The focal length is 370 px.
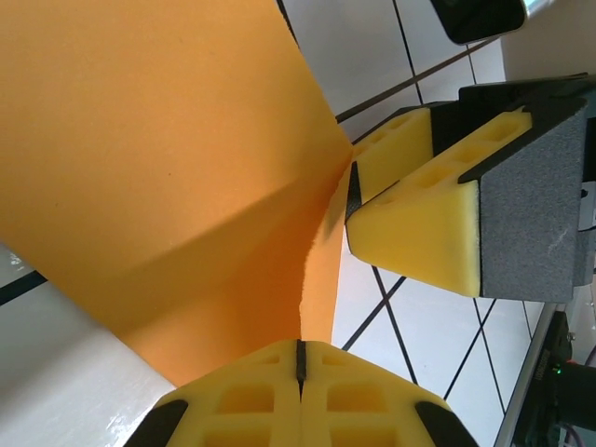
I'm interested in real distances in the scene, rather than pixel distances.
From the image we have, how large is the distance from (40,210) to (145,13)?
0.069 m

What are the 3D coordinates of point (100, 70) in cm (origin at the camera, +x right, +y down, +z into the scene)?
(-5.7, -4.5, 10.7)

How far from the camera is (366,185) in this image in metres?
0.154

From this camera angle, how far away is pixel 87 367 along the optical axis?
0.104 metres

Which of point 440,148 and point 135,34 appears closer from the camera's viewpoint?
point 135,34

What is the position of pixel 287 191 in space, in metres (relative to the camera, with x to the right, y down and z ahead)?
(-0.004, -0.014, 0.151)

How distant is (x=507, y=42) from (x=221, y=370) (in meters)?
0.163

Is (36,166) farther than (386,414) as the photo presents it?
Yes

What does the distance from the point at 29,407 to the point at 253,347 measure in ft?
0.227

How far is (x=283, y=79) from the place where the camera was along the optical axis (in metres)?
0.153

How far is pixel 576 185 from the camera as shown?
0.100 meters

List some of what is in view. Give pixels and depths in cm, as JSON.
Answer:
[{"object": "paper", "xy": [168, 168], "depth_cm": 12.0}]

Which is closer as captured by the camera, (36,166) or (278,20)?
(36,166)

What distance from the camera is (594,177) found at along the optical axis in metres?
0.115

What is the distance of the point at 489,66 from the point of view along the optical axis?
33.1 cm

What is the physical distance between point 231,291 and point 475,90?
5.09 inches

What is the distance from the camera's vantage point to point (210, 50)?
0.131 metres

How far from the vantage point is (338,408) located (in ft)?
0.238
